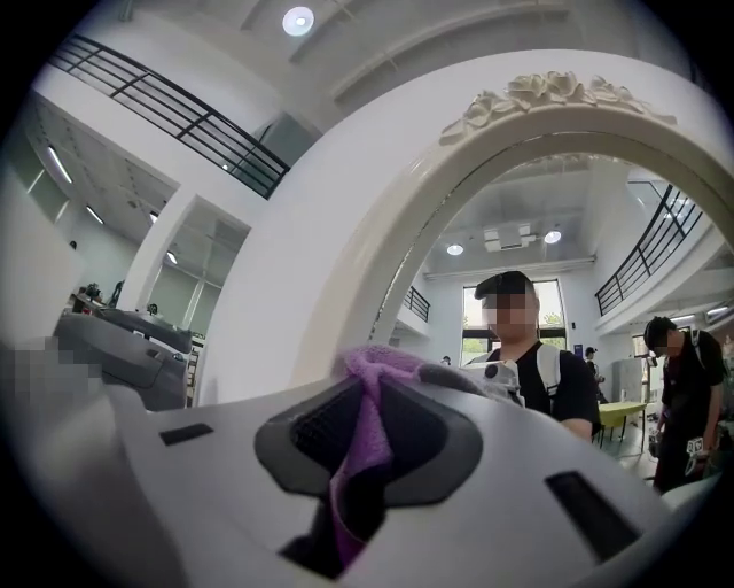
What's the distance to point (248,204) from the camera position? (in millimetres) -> 1702 millimetres, roughly.
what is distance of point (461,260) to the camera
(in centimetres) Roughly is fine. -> It's about 540 centimetres away.
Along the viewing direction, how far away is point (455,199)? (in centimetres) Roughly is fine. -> The depth is 16 centimetres.
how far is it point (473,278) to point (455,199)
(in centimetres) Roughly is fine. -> About 631 centimetres.
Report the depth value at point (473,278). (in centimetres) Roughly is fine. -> 544 centimetres or so.
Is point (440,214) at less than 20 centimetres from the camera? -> Yes.
